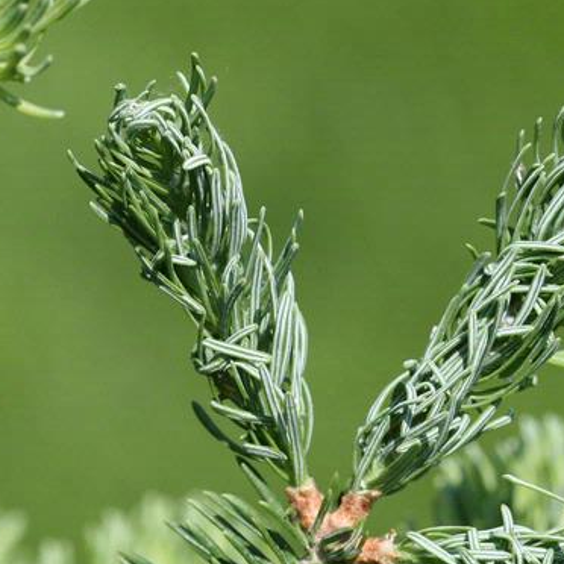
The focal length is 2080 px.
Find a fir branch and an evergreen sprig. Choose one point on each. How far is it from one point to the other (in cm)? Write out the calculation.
Fir branch: at (211, 266), depth ≈ 33.3 cm
Evergreen sprig: at (543, 287), depth ≈ 33.7 cm
Gap across the image ≈ 5.3 cm
Depth gap = 33.7 - 33.3 = 0.4 cm
Straight-line distance = √(gap across the image² + depth gap²) = √(5.3² + 0.4²) = 5.3 cm
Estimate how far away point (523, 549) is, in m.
0.325
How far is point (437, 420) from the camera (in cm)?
33.2
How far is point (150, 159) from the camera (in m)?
0.337
